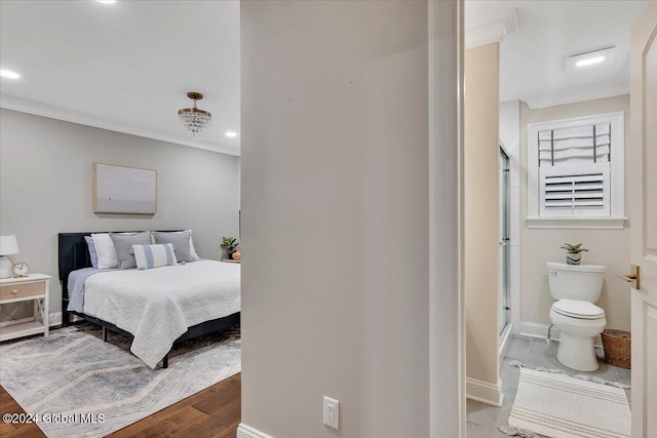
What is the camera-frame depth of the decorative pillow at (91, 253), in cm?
396.5
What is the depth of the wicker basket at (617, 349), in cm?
268.2
